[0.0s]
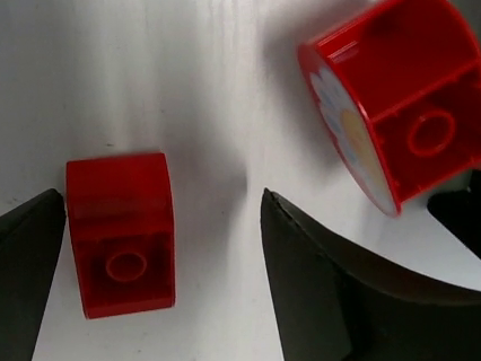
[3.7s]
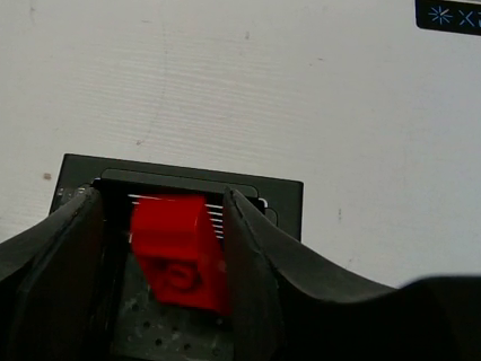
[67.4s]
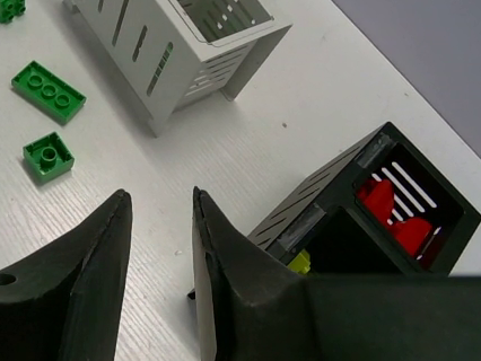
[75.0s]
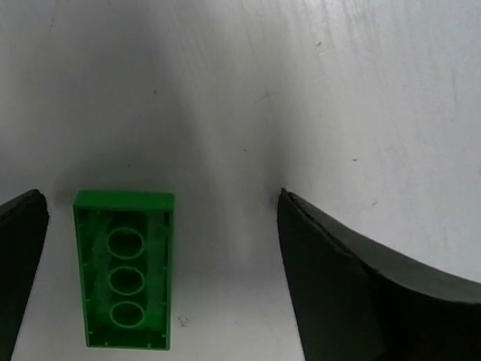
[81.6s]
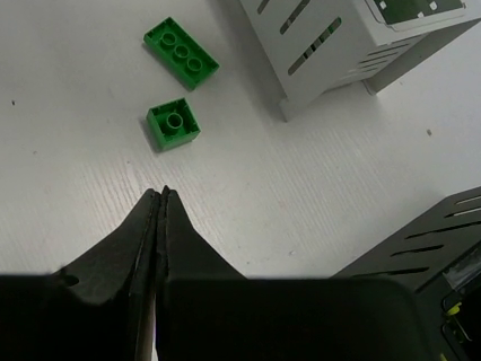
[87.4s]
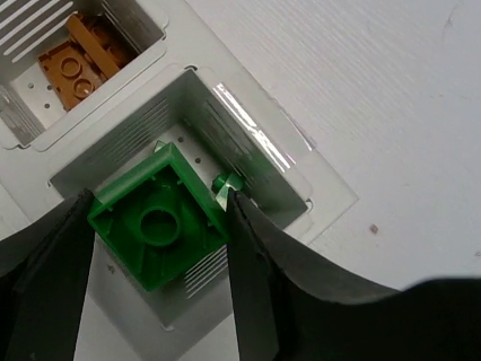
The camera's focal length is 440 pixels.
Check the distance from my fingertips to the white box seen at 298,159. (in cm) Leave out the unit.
6
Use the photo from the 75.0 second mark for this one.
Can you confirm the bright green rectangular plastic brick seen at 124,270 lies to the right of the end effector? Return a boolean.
False
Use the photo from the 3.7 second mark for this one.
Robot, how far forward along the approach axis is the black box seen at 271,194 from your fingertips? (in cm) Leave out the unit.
2
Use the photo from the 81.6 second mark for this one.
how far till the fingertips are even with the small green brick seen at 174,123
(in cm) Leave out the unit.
17
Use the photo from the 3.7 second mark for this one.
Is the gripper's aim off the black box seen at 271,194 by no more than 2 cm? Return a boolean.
False
